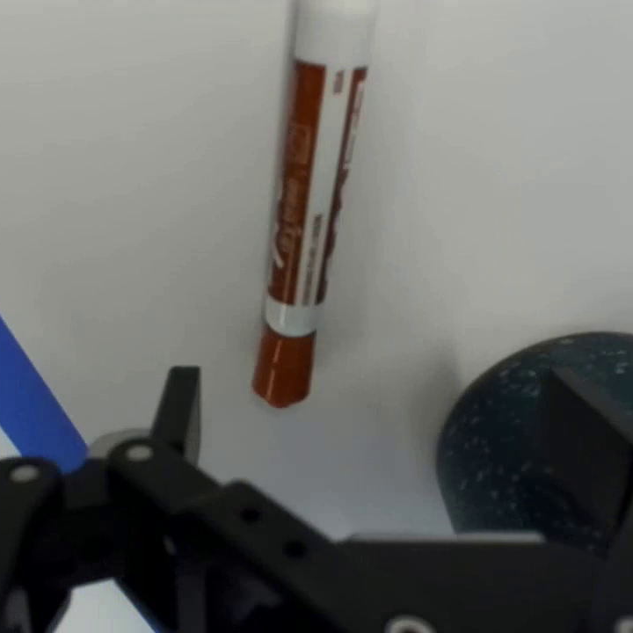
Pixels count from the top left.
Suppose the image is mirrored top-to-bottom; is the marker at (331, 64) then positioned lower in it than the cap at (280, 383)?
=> yes
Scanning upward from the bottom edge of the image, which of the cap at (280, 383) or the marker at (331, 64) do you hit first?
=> the cap
